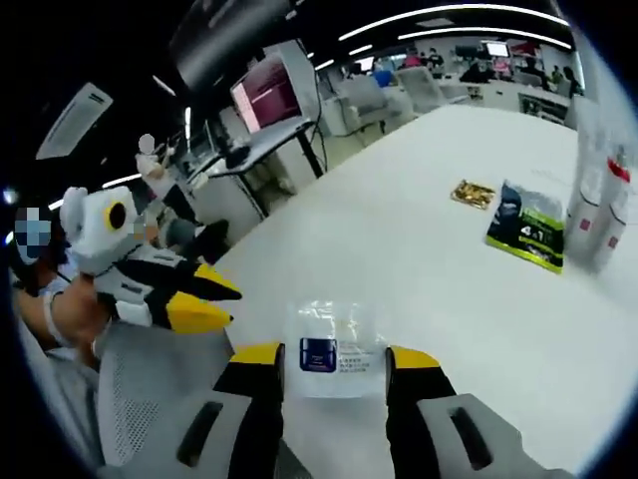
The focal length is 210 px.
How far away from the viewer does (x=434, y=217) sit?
0.271m

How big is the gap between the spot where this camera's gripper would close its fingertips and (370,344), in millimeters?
16

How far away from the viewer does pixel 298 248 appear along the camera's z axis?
0.333 meters

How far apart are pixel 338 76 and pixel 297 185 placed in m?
3.856

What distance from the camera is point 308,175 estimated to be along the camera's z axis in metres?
1.955

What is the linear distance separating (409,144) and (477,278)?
0.425 metres

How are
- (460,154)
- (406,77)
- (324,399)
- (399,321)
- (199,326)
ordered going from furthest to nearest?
(406,77) → (460,154) → (399,321) → (324,399) → (199,326)

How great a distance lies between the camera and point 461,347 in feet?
0.487

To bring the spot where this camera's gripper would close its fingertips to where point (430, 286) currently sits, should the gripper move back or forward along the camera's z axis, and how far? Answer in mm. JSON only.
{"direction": "forward", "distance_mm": 77}

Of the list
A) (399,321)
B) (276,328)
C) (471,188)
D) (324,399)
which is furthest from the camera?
(471,188)

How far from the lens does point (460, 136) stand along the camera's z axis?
42.8cm

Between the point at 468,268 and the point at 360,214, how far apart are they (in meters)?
0.190

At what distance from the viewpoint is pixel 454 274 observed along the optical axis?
7.91 inches

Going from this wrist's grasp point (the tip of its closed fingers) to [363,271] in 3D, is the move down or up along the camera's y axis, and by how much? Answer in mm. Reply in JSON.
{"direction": "up", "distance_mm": 29}

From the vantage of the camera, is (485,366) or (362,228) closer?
(485,366)

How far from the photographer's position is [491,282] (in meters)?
0.174

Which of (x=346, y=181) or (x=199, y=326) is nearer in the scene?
(x=199, y=326)

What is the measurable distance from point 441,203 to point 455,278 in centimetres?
13.8

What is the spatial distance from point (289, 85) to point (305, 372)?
0.616 metres

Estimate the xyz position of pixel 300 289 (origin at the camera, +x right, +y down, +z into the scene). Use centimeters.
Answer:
(-4.2, 5.2, 27.0)

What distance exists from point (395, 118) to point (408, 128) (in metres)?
1.954

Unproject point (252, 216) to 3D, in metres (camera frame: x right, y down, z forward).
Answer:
(-0.689, -0.294, 1.706)

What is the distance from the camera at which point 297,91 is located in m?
0.445

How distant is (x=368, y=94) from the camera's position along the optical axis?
204.0 cm

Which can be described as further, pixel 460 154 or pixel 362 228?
pixel 460 154

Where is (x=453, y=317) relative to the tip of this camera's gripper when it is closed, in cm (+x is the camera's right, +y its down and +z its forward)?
(10.4, 0.9, 4.4)

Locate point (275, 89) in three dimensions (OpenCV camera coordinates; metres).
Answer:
(-0.166, -0.468, 0.464)
